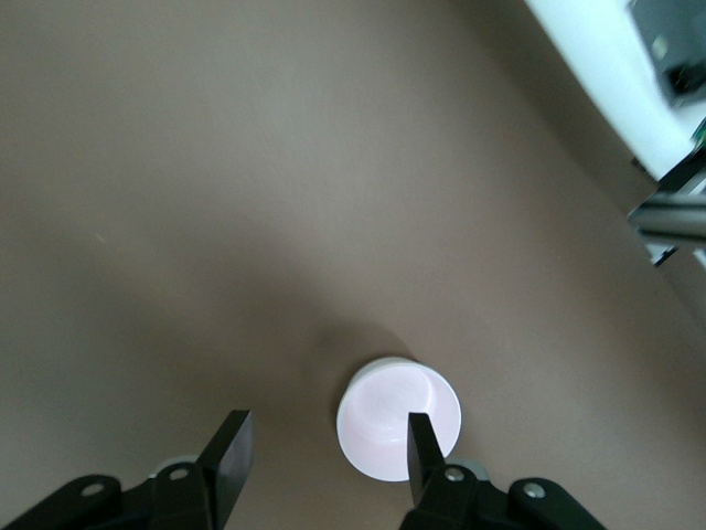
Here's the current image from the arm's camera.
[request] Work out how far point <605, 347> is from the camera's viewpoint. Roughly is fine.
[reply] Roughly 46 cm from the viewpoint.
[request] What distance is the pink bowl at <397, 417> from the camera at? Roughly is fine.
[reply] It's about 44 cm away.
[request] what is distance of point <151, 332> to the camera
Roughly is fine.
[reply] It's roughly 41 cm from the lens.
